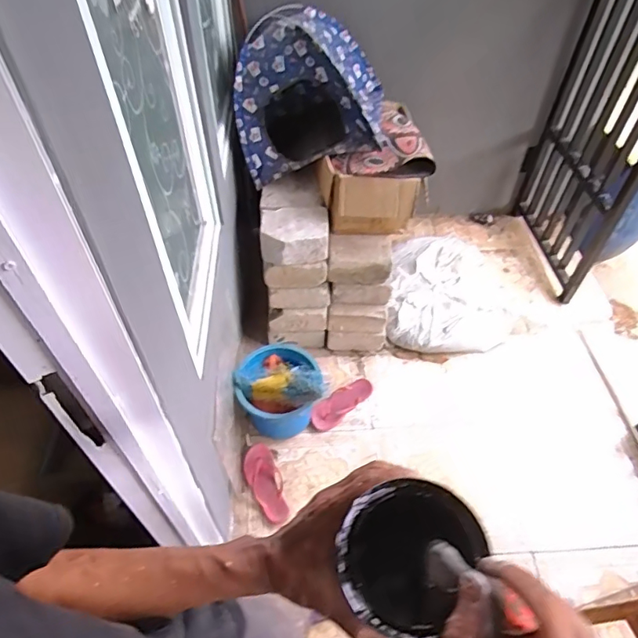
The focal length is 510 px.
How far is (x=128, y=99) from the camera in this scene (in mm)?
714

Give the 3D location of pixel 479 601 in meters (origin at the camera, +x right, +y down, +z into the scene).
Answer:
(0.076, 0.133, 0.240)

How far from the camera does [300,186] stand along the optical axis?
61.95 inches

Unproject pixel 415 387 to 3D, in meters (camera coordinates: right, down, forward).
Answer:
(0.325, 0.232, 1.723)

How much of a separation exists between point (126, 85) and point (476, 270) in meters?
1.445

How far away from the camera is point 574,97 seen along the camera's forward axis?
171.1cm

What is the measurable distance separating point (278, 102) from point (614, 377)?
58.44 inches

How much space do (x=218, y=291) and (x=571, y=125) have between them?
4.476 ft

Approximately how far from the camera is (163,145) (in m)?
0.892

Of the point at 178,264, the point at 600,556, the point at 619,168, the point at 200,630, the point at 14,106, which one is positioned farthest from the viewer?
the point at 619,168

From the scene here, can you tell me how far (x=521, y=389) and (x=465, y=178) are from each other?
940mm

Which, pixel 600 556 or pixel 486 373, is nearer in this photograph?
pixel 600 556

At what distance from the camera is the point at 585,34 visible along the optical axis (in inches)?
63.25

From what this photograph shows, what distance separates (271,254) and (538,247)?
46.97 inches

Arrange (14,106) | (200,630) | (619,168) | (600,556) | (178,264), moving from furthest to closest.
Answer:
1. (619,168)
2. (600,556)
3. (178,264)
4. (200,630)
5. (14,106)

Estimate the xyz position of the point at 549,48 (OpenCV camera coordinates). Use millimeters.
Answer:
(798, -939, 1766)

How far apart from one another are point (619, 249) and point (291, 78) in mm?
1639

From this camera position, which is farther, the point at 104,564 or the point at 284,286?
the point at 284,286

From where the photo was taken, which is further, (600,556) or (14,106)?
(600,556)

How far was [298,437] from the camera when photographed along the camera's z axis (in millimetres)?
1580

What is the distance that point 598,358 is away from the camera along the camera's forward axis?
1786 mm

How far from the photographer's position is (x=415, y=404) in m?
1.693

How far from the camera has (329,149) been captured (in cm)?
149.6
